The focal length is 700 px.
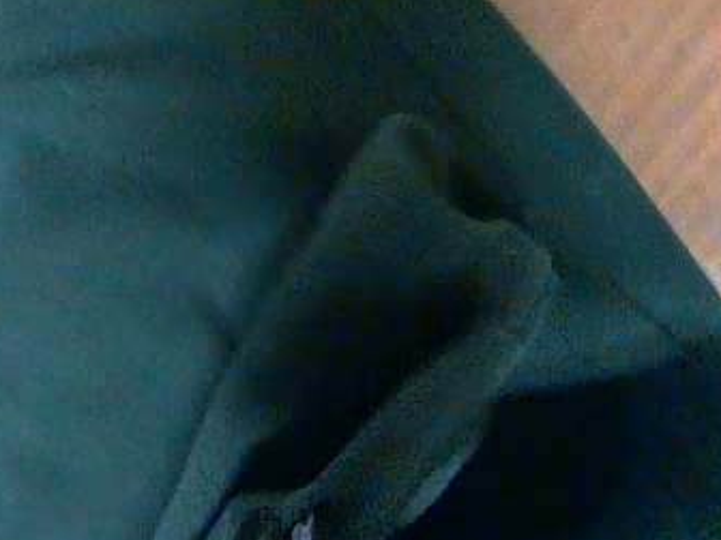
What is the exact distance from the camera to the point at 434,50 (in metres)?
0.146

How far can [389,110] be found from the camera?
151 mm

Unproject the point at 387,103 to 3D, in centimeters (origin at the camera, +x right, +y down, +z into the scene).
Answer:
(0.5, -3.5, 15.1)

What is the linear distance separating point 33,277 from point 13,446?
54mm

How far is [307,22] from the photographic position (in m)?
0.153

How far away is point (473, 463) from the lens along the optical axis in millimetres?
152

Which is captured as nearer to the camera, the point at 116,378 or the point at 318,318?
the point at 318,318

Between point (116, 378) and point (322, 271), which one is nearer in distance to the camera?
point (322, 271)

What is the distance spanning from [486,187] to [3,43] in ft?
0.429

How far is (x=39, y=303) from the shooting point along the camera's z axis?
0.603 feet

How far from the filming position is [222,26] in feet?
0.522

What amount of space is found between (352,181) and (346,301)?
0.086ft

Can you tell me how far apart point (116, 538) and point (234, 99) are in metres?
0.126

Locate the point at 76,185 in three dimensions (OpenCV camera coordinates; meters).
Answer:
(-0.074, -0.022, 0.175)

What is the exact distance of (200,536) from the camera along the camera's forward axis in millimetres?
165

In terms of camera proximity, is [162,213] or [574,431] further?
[162,213]

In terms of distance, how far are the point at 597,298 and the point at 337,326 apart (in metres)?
0.053

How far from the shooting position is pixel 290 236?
160mm

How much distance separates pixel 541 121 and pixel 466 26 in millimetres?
24

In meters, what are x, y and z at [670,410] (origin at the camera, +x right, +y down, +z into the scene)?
(0.060, 0.028, 0.141)

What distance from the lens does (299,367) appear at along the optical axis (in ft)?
0.515
